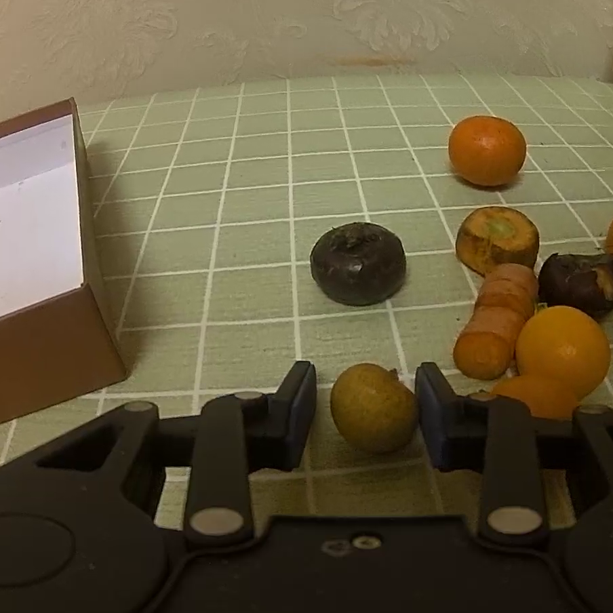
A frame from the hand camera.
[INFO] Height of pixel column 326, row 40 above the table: 2.7 cm
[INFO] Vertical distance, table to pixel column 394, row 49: 1.7 cm
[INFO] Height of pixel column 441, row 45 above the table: 2.1 cm
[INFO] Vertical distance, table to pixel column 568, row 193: 0.0 cm
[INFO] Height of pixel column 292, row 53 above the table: 1.7 cm
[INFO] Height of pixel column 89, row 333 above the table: 2.9 cm
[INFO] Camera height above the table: 14.5 cm
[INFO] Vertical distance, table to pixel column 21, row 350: 3.3 cm
